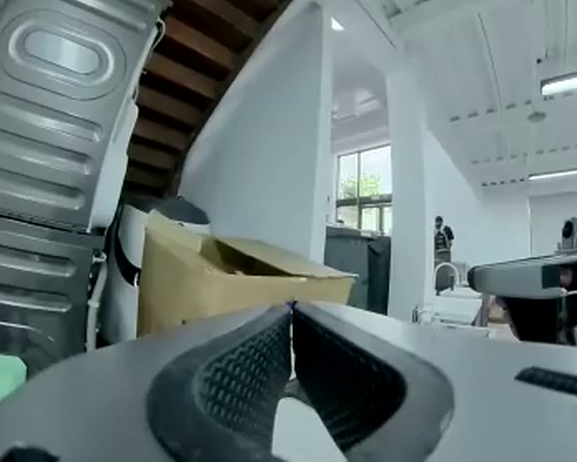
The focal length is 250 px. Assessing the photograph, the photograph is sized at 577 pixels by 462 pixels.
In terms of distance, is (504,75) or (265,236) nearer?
(265,236)

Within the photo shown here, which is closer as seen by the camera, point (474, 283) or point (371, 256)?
point (474, 283)

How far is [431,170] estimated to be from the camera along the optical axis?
1.708 m

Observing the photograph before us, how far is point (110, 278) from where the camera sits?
120.9cm

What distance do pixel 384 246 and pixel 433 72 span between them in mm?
1881

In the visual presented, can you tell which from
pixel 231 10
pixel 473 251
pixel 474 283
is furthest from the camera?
pixel 473 251

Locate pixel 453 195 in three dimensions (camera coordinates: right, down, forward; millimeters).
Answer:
(4105, -766, 5592)

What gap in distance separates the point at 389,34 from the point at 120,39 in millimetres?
1746

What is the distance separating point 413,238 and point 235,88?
1.827 m

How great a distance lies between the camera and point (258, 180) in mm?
1442

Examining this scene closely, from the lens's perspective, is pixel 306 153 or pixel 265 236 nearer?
pixel 306 153

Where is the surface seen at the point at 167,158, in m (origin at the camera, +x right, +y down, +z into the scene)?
(-1.131, -0.644, 2.114)

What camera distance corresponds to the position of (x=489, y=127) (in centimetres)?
261.4

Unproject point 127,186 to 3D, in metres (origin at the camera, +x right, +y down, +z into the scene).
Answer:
(-1.510, -0.368, 2.079)

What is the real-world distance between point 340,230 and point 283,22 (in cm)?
160.5

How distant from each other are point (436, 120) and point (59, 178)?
3.623 meters

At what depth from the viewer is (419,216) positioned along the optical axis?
159.5cm

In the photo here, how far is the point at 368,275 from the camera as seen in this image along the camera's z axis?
5.472ft

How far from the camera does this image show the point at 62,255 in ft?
1.719

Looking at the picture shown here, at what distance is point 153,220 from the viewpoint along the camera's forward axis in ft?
2.870

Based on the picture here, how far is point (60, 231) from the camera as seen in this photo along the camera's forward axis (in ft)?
1.697

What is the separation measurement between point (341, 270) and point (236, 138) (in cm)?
114.8

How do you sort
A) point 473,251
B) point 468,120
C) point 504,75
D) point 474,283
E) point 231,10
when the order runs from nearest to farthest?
1. point 474,283
2. point 231,10
3. point 504,75
4. point 468,120
5. point 473,251
